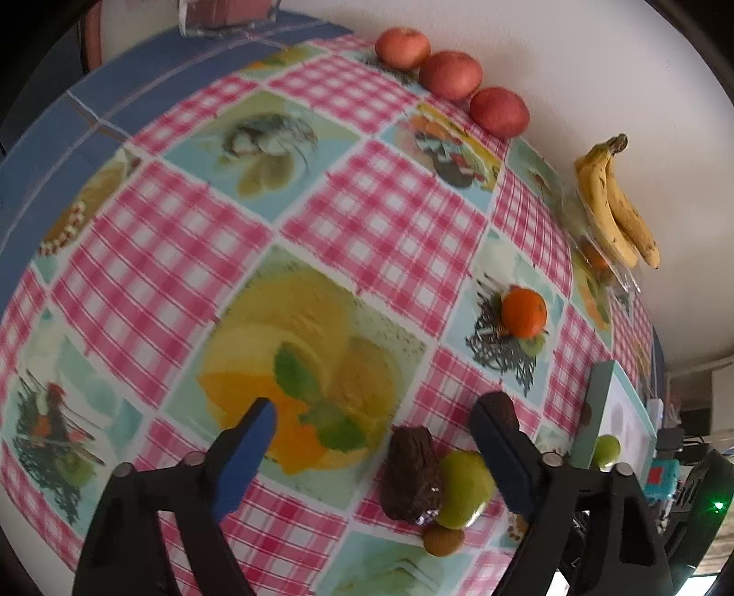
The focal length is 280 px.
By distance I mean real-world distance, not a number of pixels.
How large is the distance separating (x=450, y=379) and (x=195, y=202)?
0.660ft

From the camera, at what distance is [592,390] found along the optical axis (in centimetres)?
22.3

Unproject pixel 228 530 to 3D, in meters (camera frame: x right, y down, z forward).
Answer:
(-0.078, 0.112, 0.107)

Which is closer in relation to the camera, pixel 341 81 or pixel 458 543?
pixel 458 543

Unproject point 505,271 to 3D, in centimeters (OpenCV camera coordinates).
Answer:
(11.2, -4.3, 21.6)

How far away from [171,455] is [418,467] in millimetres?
129

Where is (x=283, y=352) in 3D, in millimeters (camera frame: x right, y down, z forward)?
(-47, 16, 144)

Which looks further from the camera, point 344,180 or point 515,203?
point 515,203

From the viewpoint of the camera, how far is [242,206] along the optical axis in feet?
0.496

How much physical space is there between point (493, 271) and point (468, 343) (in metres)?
0.068

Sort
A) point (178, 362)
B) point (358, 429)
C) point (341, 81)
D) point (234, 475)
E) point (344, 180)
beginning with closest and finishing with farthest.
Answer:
point (234, 475) < point (178, 362) < point (358, 429) < point (344, 180) < point (341, 81)

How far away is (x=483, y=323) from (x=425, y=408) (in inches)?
3.07

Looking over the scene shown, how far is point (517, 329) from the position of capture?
0.188 m

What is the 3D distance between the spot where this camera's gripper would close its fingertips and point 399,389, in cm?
3.6

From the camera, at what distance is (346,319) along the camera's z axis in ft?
0.525

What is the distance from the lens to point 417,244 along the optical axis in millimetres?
190

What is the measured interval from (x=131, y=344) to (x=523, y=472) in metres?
0.186

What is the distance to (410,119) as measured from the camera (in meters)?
0.219

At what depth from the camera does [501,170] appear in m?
0.254

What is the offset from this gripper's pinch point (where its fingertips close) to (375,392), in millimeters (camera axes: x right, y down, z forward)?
(2, 5, 26)

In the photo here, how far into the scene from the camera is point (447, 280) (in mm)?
192

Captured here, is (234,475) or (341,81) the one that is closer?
(234,475)

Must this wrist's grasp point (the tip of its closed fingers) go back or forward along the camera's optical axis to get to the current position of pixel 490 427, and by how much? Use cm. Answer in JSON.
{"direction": "back", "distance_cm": 3.7}

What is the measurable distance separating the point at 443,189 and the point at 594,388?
0.822ft

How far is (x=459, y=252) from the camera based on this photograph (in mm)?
203

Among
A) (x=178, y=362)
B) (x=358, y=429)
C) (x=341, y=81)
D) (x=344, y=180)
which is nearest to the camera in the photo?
(x=178, y=362)

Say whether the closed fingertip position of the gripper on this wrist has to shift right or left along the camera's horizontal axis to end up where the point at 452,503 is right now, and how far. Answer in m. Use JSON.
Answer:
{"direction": "right", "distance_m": 0.044}
